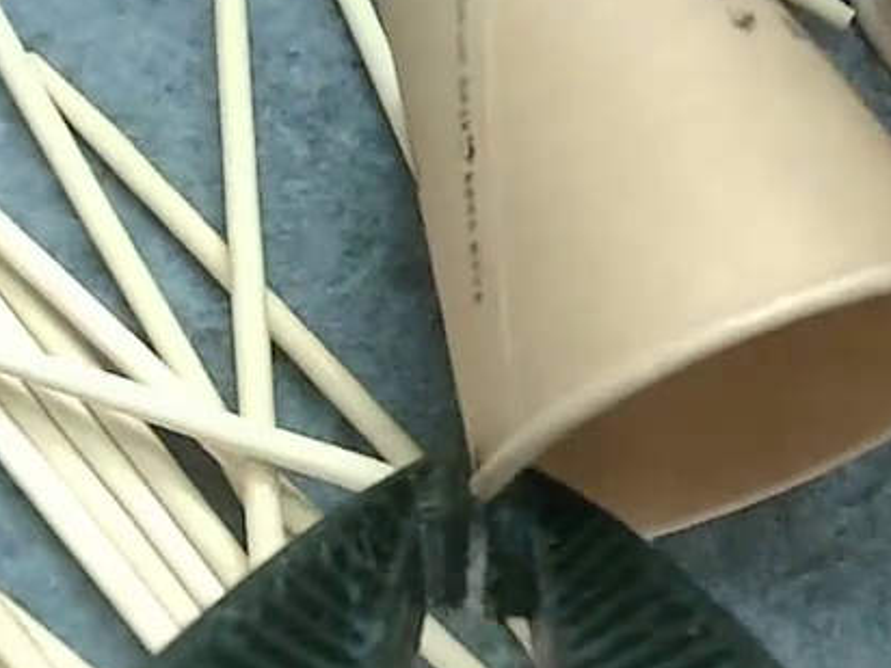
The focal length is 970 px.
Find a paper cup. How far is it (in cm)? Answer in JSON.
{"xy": [710, 286], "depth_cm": 9.7}
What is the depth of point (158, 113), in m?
0.18
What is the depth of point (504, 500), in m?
0.11
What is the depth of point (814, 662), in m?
0.17
